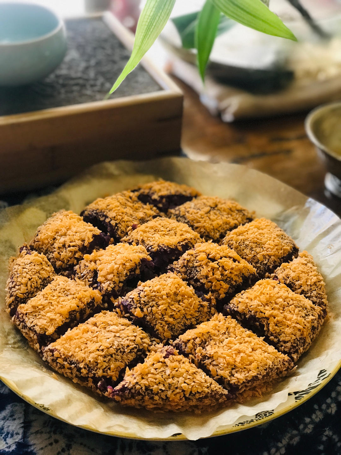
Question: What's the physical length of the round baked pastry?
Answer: 19.5 cm.

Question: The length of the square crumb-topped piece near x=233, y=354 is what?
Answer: 6.3 cm.

